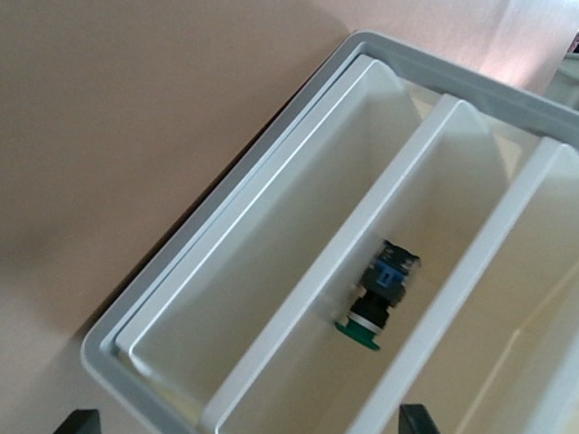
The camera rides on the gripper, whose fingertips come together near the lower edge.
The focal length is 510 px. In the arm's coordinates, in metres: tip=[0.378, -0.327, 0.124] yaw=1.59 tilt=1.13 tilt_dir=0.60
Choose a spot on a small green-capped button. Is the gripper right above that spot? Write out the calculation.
Small green-capped button: pixel (378, 295)
Going straight down, the gripper lands at: (30, 223)
Gap right in the picture ≈ 0.145 m
Gap up in the picture ≈ -0.151 m
Picture right, in the arm's axes = (cos(yaw), sin(yaw)) = (cos(1.59), sin(1.59)) = (-0.019, 1.000)
Picture up, in the arm's axes = (-sin(yaw), cos(yaw)) = (-1.000, -0.019)
Move = gap right × picture right + gap up × picture up = 0.145 × (-0.019, 1.000) + (-0.151) × (-1.000, -0.019) = (0.148, 0.148) m
New position = tip + move = (0.378, -0.327) + (0.148, 0.148) = (0.526, -0.179) m
Distance to move = √(0.148² + 0.148²) = 0.209 m
Lined up (within 0.02 m)? 0.209 ≥ 0.02, so no
